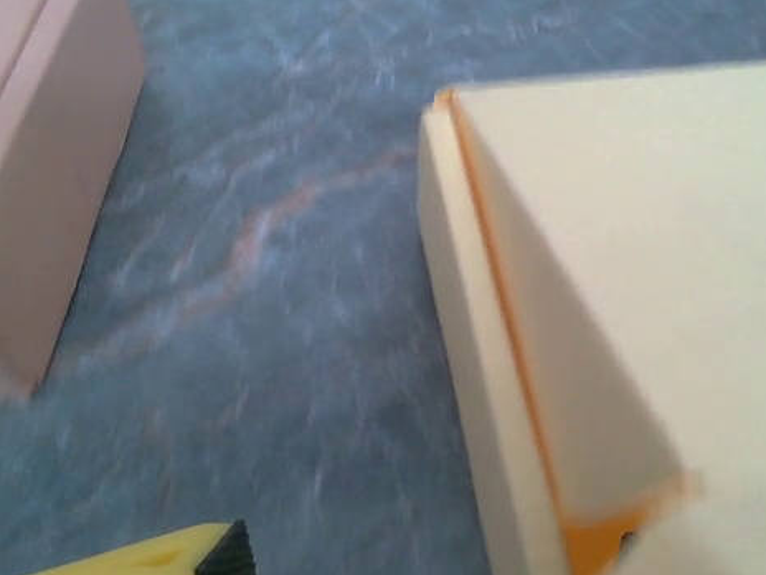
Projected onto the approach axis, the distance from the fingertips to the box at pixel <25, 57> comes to 75 millimetres.
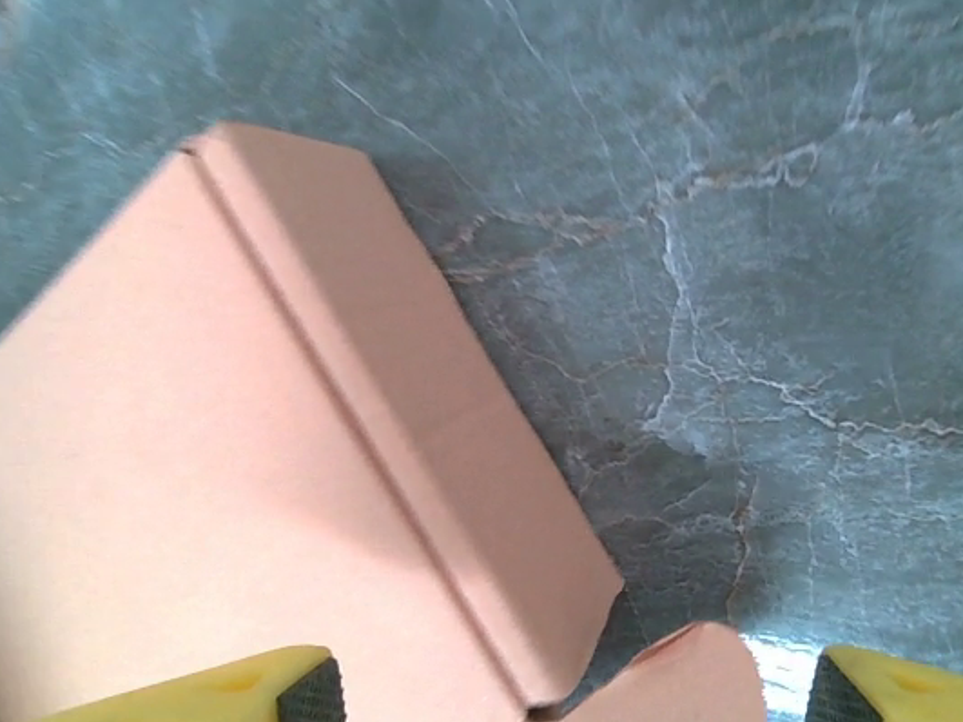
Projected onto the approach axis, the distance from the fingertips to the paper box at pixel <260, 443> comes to 28 millimetres.
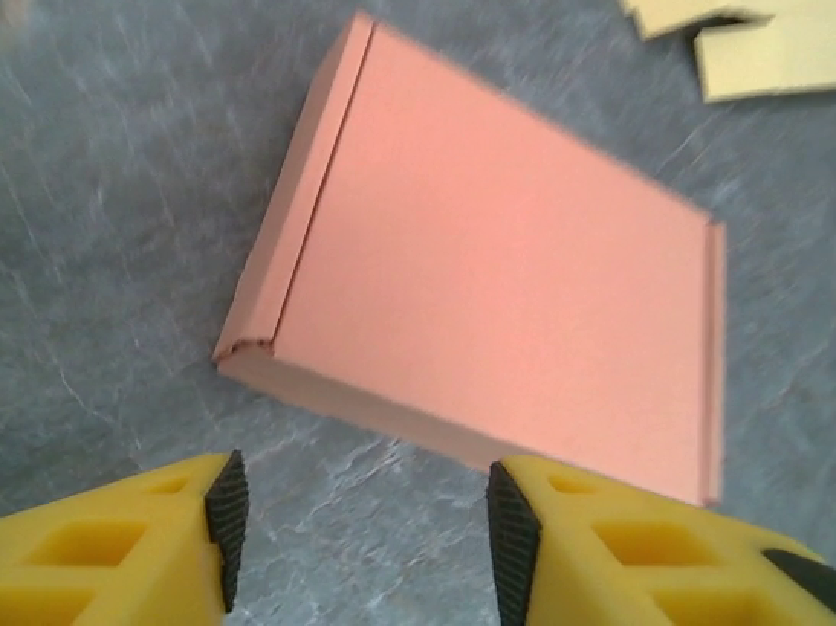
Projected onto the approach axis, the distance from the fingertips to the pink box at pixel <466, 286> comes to 75 millimetres.
